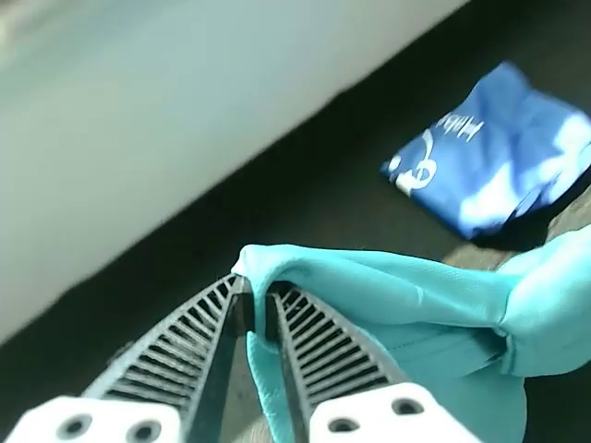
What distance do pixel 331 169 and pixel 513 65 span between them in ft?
0.92

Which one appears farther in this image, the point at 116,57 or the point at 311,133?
the point at 311,133

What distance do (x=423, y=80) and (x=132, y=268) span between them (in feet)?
1.47

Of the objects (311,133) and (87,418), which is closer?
(87,418)

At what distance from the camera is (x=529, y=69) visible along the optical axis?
0.54 meters

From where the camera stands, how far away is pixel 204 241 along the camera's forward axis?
0.50 meters

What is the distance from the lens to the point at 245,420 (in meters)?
0.38

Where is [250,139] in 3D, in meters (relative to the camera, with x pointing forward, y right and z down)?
(0.515, -0.043, -0.092)

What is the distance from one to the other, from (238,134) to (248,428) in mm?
313

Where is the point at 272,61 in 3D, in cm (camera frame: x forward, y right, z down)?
(45.9, -1.4, -16.7)

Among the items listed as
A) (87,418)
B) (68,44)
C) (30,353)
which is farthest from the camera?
(30,353)

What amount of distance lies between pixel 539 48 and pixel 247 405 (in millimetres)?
572

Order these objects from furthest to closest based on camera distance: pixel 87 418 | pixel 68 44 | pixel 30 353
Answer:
pixel 30 353, pixel 68 44, pixel 87 418

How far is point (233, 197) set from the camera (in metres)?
0.53

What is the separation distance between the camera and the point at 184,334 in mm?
100

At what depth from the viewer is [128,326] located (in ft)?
1.50

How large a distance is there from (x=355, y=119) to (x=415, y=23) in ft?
0.46

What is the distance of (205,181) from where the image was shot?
1.714 feet

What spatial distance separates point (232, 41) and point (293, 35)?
0.07m

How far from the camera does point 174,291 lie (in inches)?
18.46

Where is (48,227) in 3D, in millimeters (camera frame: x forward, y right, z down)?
(457, -257, 14)

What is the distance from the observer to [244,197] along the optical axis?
0.53 meters
